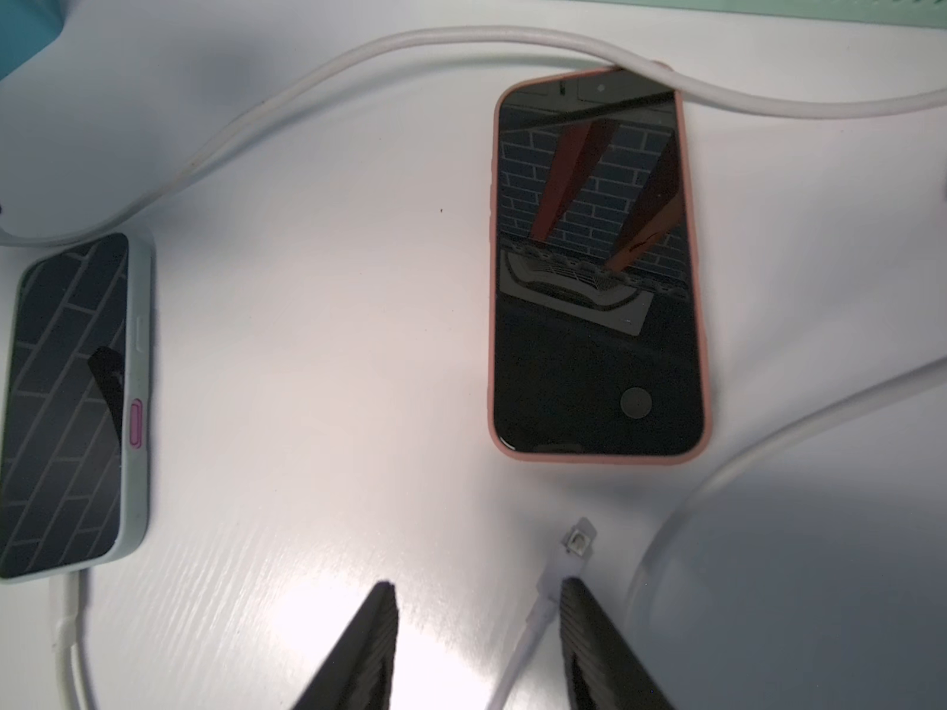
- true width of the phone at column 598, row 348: 7.5cm
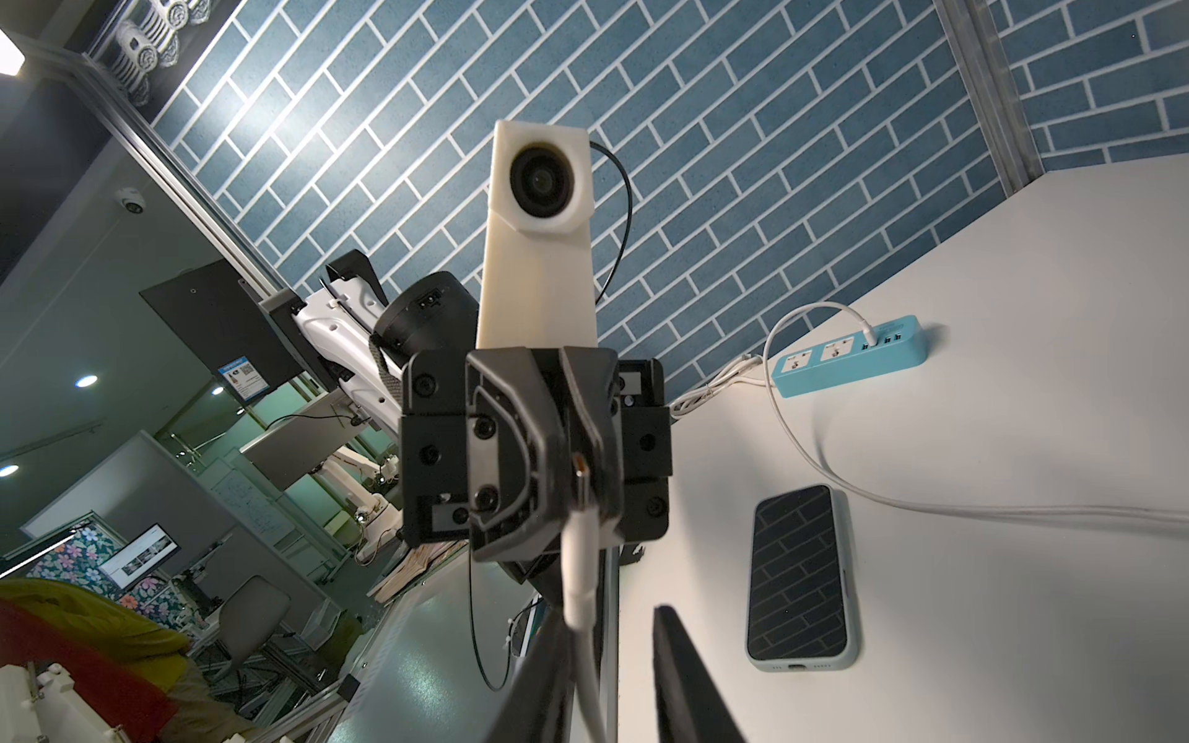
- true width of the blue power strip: 4.9cm
